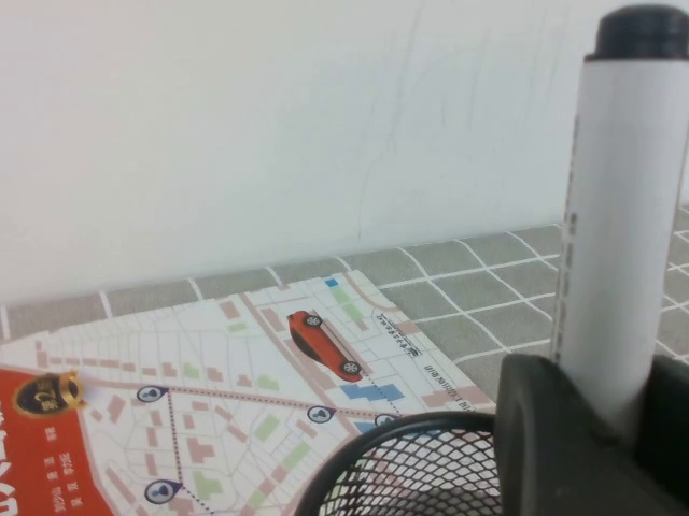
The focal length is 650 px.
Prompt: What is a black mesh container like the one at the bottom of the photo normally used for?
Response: It is normally used to hold small items, such as pens.

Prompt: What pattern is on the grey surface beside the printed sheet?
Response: It has a grid of white lines.

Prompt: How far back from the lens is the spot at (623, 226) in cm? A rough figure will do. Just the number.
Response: 10

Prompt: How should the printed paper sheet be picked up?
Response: Gently by an edge, without creasing it.

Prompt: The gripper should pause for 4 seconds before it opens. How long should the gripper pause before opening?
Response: 4 seconds

